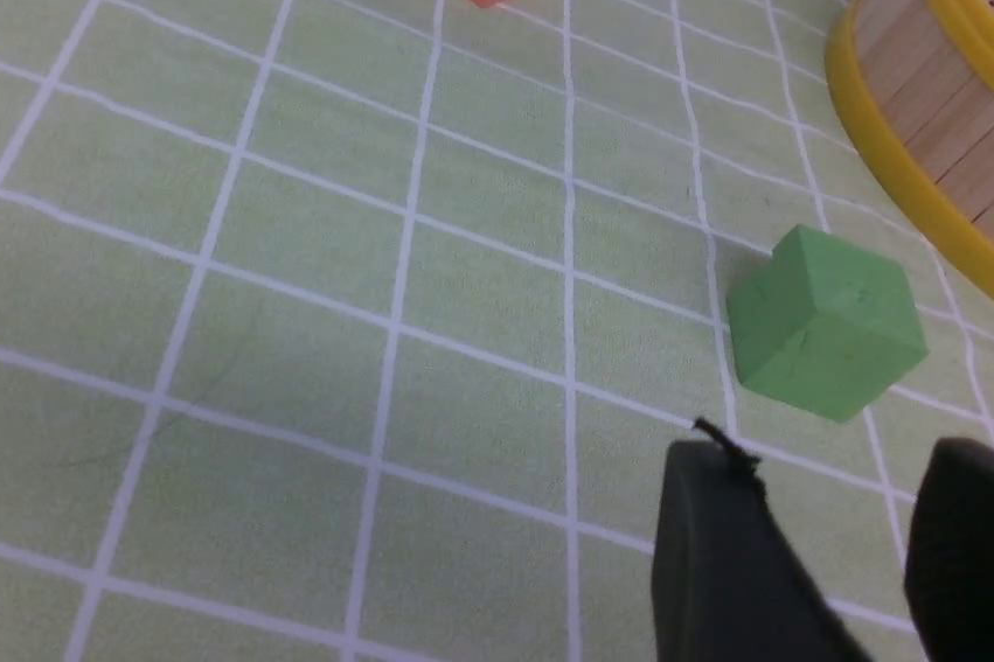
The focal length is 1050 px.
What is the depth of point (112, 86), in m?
0.27
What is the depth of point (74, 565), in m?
0.19
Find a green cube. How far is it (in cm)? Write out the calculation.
Location: (827, 331)
Edges: (732, 288), (916, 364)
Apparent span = √((916 − 732)² + (364 − 288)²) = 199 px
Actual span ≈ 5.3 cm
Depth = focal length × actual span ÷ apparent span = 1050 × 5.3 ÷ 199 = 28.0 cm
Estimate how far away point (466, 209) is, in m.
0.30
